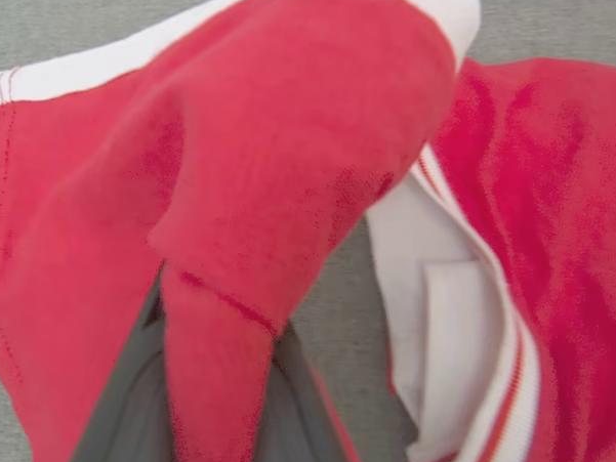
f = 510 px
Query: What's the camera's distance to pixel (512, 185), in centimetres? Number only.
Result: 18.4
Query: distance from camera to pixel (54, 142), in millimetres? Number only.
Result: 174
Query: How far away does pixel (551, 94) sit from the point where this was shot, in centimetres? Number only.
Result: 19.7
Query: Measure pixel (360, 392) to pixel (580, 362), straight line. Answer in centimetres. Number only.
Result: 6.7
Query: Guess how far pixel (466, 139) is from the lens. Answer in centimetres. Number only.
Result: 18.6
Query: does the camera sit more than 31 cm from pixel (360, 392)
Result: no
